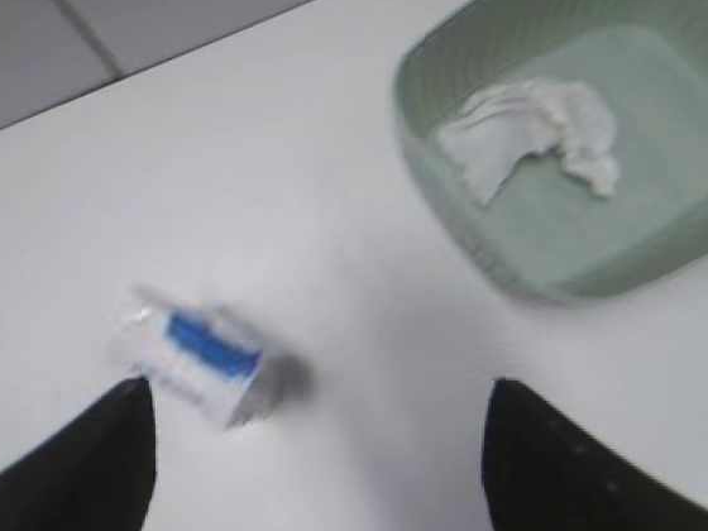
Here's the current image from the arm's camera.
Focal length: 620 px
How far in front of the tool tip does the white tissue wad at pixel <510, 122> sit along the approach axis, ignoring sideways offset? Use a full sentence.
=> The approach depth from the fingertips to the white tissue wad at pixel <510, 122> is about 0.29 m.
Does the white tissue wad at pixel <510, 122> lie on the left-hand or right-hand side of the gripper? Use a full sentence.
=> To center on the white tissue wad at pixel <510, 122>, the arm must translate right.
